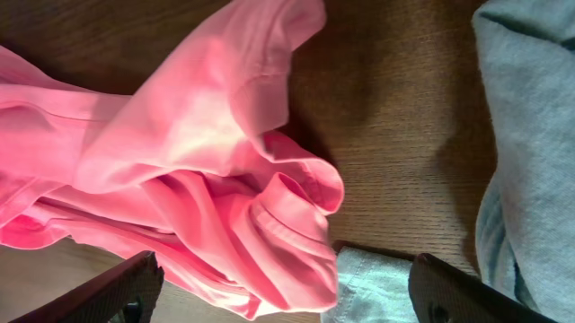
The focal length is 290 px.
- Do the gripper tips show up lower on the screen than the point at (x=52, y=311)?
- No
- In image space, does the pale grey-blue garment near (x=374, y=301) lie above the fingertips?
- No
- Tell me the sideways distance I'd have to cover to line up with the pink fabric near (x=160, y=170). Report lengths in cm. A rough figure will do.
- 6 cm to the left
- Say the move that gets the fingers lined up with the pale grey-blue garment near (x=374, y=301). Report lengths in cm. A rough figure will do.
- 5 cm to the right; 7 cm down
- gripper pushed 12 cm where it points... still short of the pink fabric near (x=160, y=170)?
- No
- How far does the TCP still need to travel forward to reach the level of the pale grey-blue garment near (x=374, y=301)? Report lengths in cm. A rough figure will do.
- 5 cm
